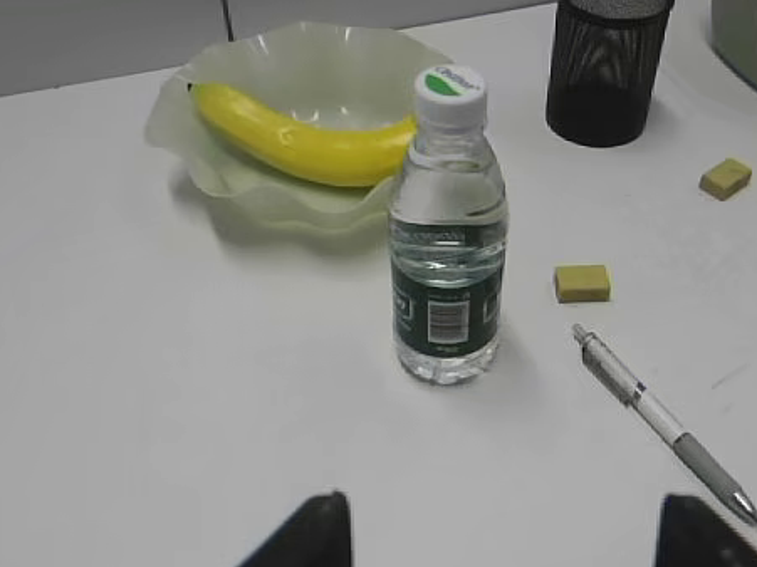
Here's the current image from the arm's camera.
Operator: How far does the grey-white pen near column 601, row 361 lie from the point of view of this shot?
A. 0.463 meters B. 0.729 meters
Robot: A
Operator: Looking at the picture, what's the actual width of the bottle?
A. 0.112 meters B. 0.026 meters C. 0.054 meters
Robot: C
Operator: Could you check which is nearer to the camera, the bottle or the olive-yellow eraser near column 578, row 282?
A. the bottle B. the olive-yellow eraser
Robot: A
